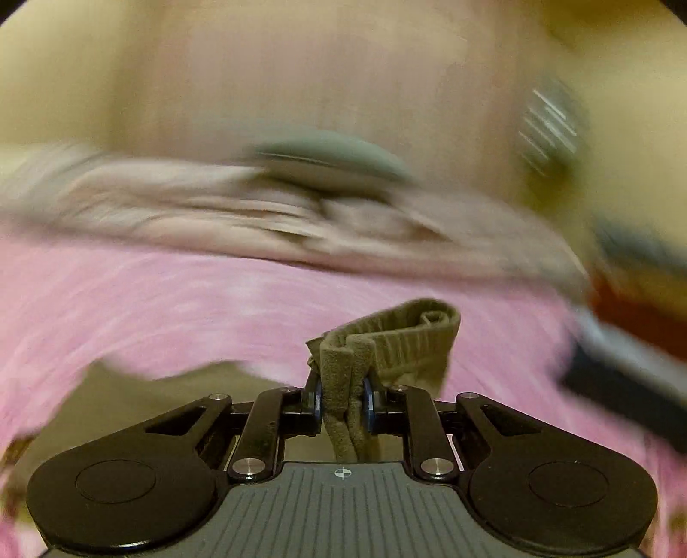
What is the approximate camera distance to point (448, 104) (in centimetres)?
149.0

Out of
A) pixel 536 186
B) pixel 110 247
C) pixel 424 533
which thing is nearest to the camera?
pixel 424 533

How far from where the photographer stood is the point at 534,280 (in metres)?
0.727

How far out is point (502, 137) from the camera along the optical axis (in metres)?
1.571

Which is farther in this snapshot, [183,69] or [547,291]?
[183,69]

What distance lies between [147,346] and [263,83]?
1595 mm

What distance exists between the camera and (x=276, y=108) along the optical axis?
1.453 m

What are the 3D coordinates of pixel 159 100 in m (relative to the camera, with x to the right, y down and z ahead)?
(-1.040, -1.125, 1.344)

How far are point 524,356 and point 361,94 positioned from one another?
60.93 inches

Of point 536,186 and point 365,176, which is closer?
point 365,176

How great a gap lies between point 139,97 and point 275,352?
1903mm

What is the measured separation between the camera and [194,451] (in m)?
0.061

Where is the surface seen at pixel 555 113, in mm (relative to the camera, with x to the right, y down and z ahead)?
(1277, -1116, 1383)

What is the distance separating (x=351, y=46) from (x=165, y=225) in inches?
56.27

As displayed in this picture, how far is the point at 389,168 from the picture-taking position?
68.3 cm

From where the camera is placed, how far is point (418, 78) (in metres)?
1.418

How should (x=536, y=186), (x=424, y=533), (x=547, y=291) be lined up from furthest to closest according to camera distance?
(x=536, y=186)
(x=547, y=291)
(x=424, y=533)

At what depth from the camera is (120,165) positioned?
26.13 inches

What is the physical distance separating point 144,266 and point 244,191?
0.276m

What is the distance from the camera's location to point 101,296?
41.8 centimetres

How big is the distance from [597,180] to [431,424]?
2132 millimetres

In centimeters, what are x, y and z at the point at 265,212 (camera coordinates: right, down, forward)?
(-16.7, -18.6, 66.4)

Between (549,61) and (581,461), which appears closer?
(581,461)
